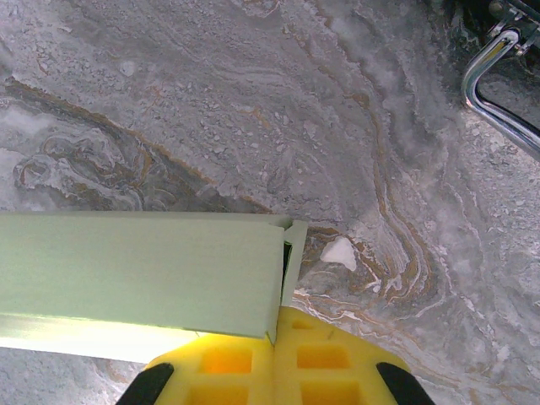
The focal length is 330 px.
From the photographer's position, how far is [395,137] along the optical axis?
190 mm

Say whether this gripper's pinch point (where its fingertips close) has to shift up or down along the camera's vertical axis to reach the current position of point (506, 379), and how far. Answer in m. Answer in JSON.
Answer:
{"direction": "down", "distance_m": 0.063}

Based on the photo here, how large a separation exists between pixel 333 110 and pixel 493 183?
98 mm

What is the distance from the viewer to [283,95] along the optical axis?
199mm

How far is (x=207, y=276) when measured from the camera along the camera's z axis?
82 mm

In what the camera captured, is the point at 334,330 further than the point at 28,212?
No

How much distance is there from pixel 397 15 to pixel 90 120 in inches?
8.00

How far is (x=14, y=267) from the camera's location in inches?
3.78

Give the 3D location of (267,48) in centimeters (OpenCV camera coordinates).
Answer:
(-0.2, -9.4, 20.1)

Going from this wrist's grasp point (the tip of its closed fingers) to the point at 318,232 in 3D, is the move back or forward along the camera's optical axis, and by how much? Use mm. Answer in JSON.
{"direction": "forward", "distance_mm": 103}

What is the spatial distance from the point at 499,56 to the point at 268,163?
0.129 metres

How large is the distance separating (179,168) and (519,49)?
191 mm

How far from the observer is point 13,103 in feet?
0.741

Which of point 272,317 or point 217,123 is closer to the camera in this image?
point 272,317

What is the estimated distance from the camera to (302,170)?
198mm

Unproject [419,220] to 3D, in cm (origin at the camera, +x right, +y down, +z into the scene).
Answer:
(8.5, 1.0, 18.8)

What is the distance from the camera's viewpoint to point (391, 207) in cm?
19.1

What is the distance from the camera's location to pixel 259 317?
0.074 meters

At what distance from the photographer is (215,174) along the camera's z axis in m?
0.206

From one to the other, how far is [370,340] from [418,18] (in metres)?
0.189

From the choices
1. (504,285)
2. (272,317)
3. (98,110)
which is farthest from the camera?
(98,110)

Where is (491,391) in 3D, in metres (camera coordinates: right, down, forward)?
(0.124, 0.106, 0.183)

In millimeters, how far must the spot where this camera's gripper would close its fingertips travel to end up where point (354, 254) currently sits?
111

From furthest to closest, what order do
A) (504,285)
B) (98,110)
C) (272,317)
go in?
1. (98,110)
2. (504,285)
3. (272,317)

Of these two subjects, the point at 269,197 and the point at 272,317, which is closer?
the point at 272,317

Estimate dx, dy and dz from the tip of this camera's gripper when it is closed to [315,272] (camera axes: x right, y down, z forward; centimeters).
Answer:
(2.6, 0.6, 10.4)

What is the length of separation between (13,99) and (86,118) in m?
0.058
